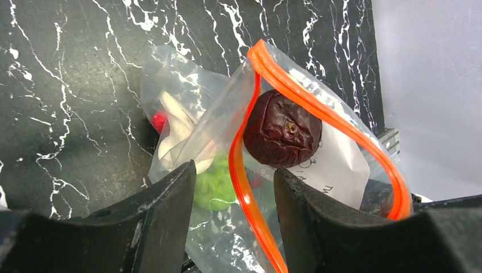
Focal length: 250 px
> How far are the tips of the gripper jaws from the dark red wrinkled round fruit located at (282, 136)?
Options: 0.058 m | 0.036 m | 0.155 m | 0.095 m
0.036 m
